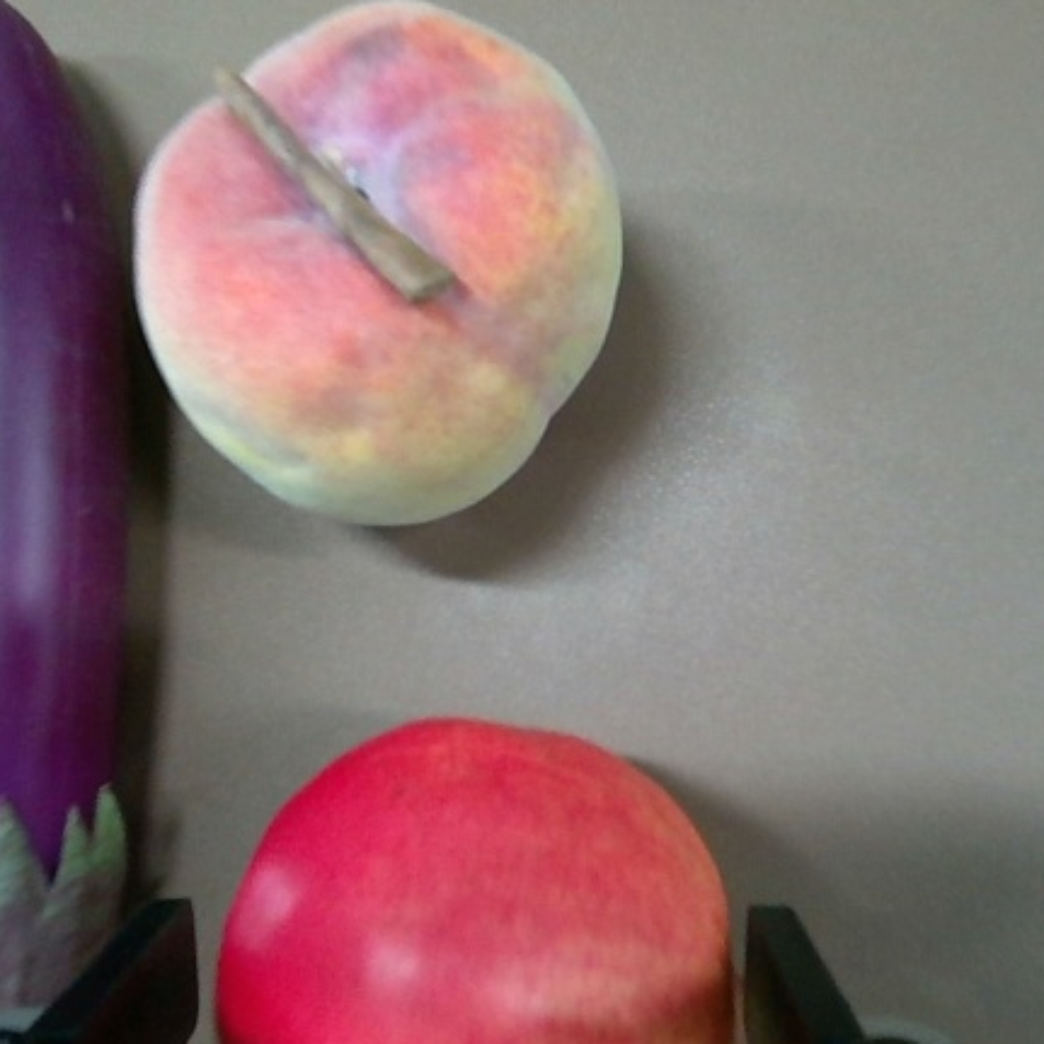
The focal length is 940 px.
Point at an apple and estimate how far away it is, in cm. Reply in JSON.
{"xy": [478, 970], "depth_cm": 11.4}
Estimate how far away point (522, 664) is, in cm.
19.0
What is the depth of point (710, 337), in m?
0.188
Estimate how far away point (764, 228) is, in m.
0.188
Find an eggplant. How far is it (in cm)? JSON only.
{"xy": [10, 248], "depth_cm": 18.1}
